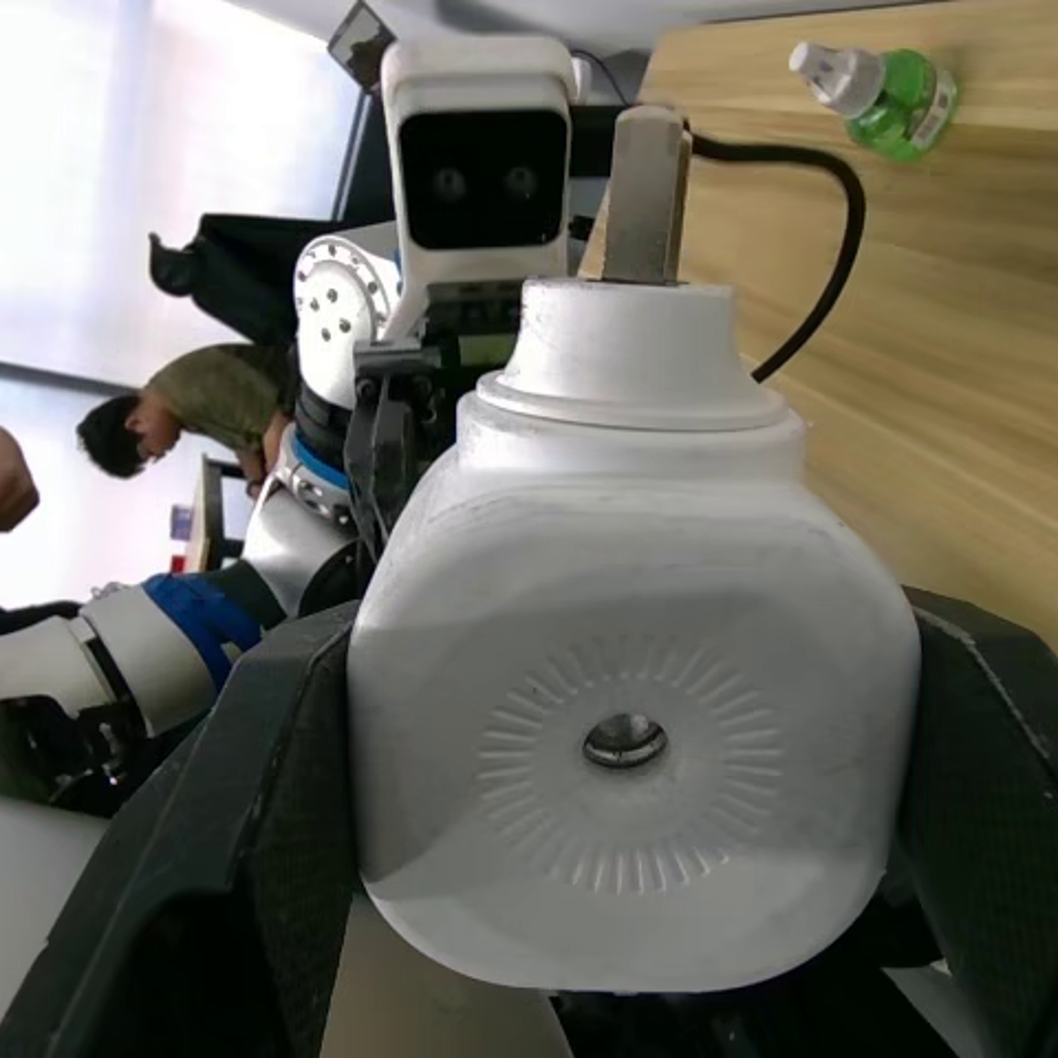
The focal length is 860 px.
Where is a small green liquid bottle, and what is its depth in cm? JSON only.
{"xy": [898, 100], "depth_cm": 39.2}
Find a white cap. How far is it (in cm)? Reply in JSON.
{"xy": [847, 76], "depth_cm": 38.2}
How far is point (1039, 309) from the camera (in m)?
0.34
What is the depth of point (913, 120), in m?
0.40
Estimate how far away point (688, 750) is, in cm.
8.5
